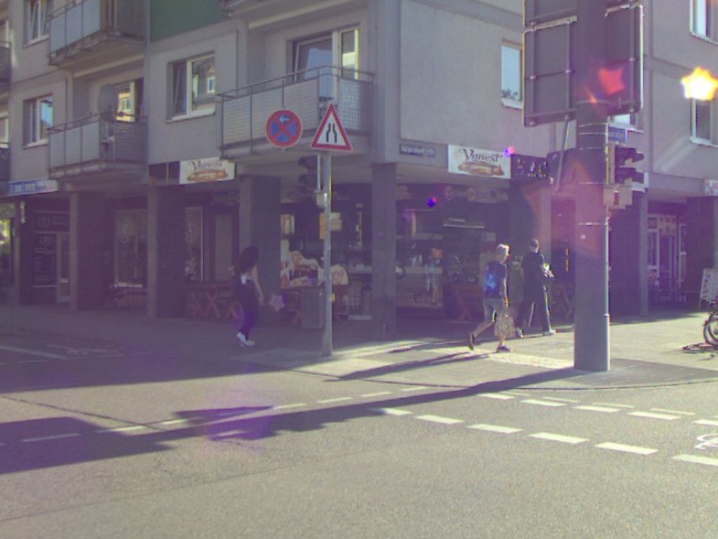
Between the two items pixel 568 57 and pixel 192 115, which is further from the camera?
pixel 192 115

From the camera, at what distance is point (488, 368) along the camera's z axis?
12.9 m

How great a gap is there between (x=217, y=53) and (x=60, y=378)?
9444 millimetres

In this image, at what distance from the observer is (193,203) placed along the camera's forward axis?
81.3ft

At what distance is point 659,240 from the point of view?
28.4 m

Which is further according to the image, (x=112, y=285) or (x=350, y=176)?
(x=112, y=285)

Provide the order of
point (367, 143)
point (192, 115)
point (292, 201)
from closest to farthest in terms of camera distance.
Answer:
point (367, 143) < point (192, 115) < point (292, 201)

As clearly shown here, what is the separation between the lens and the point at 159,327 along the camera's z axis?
61.4ft

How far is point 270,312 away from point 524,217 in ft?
19.3

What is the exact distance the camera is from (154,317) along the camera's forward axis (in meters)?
20.8

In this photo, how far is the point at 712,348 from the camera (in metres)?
15.3

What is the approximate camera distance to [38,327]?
761 inches

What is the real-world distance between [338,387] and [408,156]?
6.09m

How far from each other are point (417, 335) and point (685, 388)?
599 centimetres

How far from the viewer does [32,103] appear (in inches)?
1020

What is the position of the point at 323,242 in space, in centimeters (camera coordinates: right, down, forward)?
(-92, -68, 2293)

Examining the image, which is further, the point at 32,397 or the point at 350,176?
the point at 350,176

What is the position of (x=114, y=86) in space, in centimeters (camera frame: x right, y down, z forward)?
(-575, -415, 2115)

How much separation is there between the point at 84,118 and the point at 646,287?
15125mm

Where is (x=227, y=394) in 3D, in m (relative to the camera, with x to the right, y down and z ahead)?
(-1.53, 1.39, 10.49)

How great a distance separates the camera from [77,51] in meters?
22.1

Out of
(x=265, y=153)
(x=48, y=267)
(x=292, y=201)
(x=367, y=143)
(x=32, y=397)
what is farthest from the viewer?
(x=48, y=267)

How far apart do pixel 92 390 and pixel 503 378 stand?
206 inches
